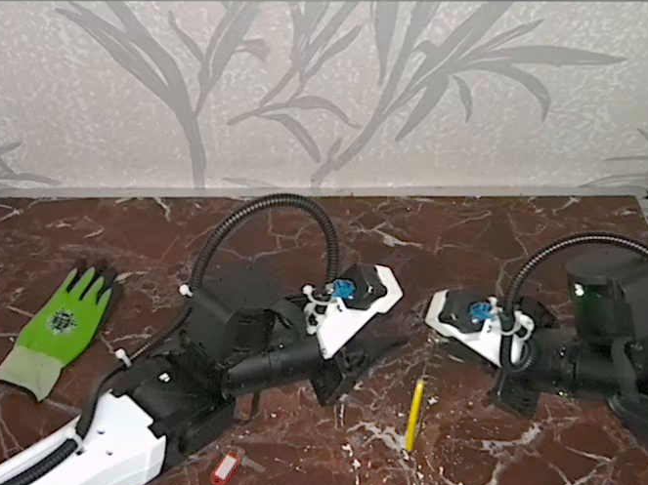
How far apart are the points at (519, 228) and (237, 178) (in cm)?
48.6
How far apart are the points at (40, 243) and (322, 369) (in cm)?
69.3
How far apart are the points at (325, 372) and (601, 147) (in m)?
0.802
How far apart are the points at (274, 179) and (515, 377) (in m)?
0.705
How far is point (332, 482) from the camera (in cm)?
91.8
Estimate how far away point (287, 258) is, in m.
1.158
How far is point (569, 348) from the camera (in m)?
0.608
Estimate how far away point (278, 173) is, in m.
1.256
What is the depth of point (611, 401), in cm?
53.7
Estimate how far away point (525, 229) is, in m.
1.201
